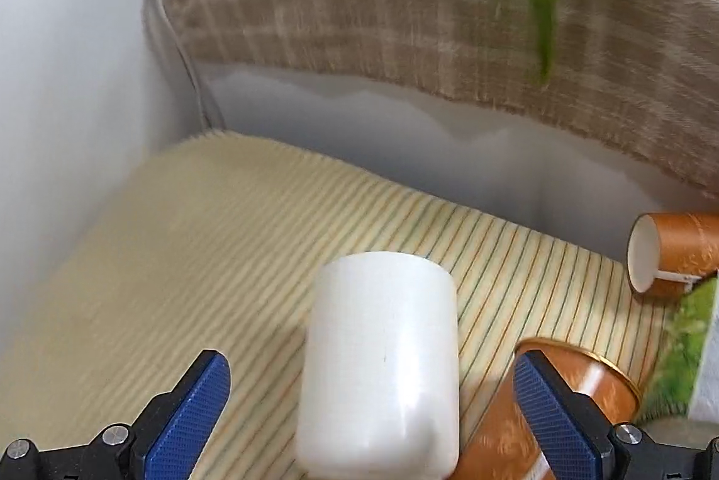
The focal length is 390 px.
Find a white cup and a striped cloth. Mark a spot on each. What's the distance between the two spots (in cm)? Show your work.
White cup: pixel (380, 375), depth: about 13.6 cm
Striped cloth: pixel (212, 244), depth: about 27.0 cm
Gap across the image: about 13.0 cm
Depth gap = 27.0 - 13.6 = 13.4 cm
Distance = sqrt(gap across the image^2 + depth gap^2) = sqrt(13.0^2 + 13.4^2) = 18.7 cm
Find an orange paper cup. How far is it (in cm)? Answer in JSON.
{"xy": [674, 250], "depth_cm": 17.4}
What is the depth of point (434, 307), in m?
0.158
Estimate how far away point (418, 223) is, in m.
0.267
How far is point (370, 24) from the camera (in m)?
0.242
